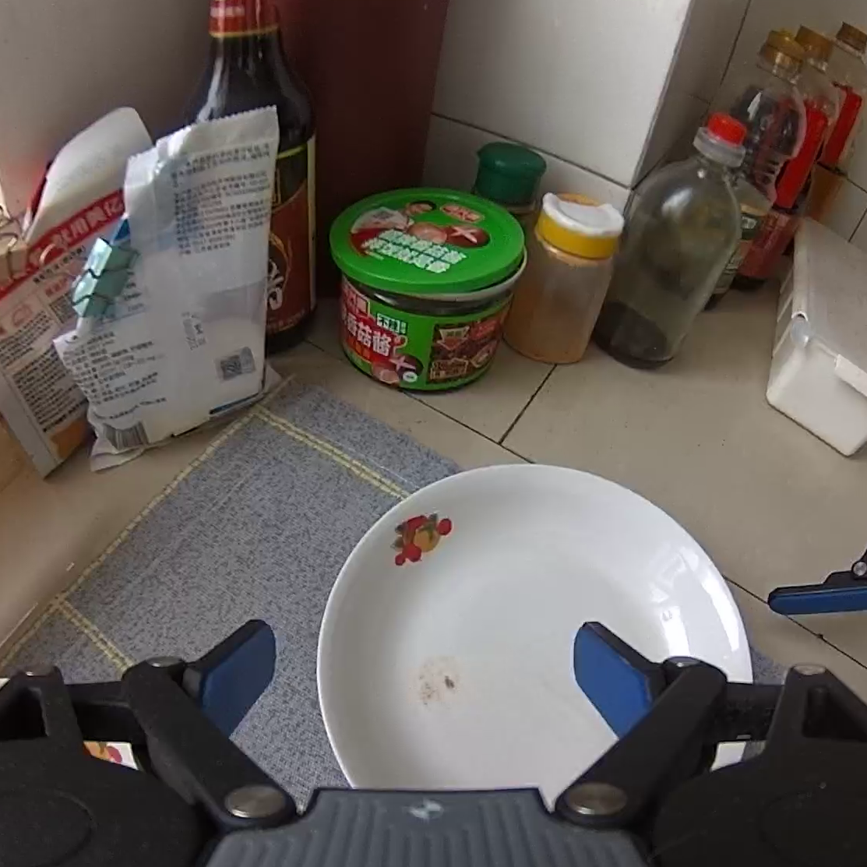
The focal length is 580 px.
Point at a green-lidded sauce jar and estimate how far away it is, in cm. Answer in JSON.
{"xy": [430, 262], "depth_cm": 26.9}
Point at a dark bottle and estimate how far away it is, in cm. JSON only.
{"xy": [248, 66], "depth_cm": 19.8}
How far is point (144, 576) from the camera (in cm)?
24.4
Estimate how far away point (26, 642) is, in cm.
21.6
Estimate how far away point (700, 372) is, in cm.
37.5
